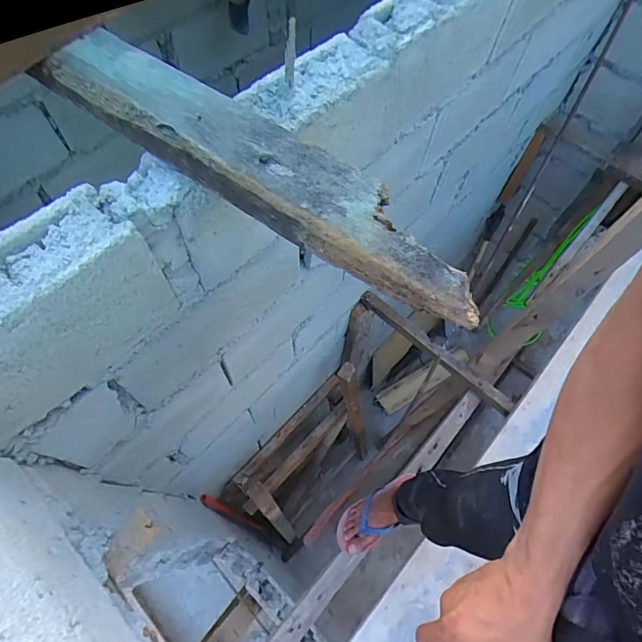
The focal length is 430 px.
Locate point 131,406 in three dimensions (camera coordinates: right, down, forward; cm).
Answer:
(-33.1, 14.9, 74.5)

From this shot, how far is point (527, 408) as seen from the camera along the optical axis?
1.217 meters

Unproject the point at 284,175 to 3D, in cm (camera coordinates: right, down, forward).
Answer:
(-3.7, -14.8, 43.5)

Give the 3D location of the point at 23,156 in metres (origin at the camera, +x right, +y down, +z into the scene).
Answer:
(-0.891, -0.493, 1.278)

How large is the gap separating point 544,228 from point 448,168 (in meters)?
1.631

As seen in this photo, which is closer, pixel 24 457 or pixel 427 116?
pixel 24 457

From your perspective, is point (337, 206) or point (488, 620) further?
point (337, 206)

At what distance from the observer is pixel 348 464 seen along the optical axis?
280.8 cm

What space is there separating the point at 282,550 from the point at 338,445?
69.2 centimetres

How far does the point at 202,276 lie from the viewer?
63.5cm

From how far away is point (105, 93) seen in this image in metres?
0.486

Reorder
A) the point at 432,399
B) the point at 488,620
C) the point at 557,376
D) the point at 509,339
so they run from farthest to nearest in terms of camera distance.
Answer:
the point at 432,399 → the point at 557,376 → the point at 509,339 → the point at 488,620

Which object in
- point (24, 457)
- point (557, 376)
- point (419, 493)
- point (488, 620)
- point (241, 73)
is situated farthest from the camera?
point (241, 73)

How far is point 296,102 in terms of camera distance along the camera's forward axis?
567 millimetres

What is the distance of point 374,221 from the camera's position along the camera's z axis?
411mm

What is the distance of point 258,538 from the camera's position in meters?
2.360

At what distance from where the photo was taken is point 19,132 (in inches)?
48.52

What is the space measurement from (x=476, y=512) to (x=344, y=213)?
409mm

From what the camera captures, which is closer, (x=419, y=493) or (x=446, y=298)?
(x=446, y=298)

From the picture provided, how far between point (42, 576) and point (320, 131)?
1.988 ft

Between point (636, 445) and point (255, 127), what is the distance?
0.447 meters

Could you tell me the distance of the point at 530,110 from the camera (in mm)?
1519

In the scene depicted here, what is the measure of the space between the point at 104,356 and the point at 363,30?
2.003ft
